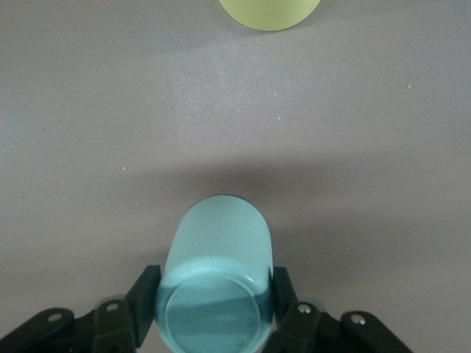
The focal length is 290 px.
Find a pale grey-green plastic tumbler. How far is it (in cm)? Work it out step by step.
Location: (215, 307)
Endpoints: (163, 274), (271, 274)
Span in the image = 271 - 163 = 108 px
Physical span ≈ 5.2 cm
Depth = focal length * physical span / span in the image = 290 * 5.2 / 108 = 14.0 cm
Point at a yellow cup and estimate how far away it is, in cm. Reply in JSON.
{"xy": [263, 15], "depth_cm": 17.4}
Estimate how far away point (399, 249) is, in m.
0.206
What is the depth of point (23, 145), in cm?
20.3
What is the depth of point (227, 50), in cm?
18.9
